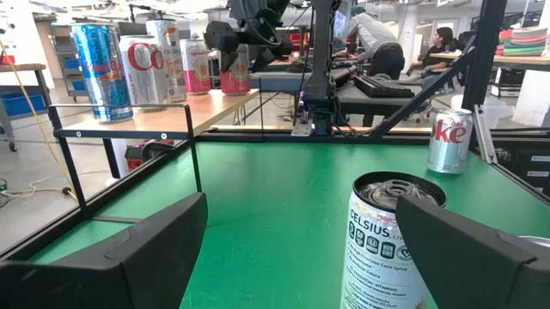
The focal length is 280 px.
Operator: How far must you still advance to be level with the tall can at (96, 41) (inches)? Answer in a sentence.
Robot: Looking down the gripper's axis, the fingertips are behind the tall can at (96, 41) by 12in.
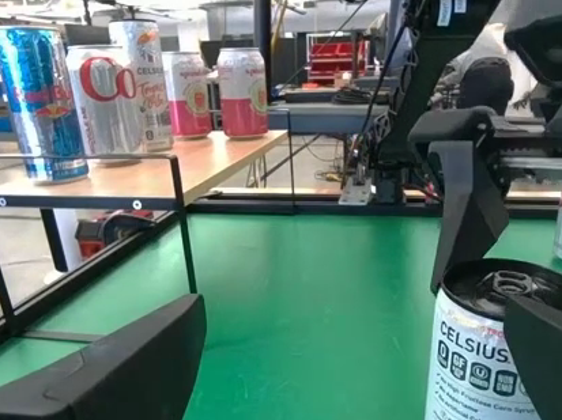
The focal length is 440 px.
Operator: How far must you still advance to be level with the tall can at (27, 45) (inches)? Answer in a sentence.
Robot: Looking down the gripper's axis, the fingertips are behind the tall can at (27, 45) by 12in.
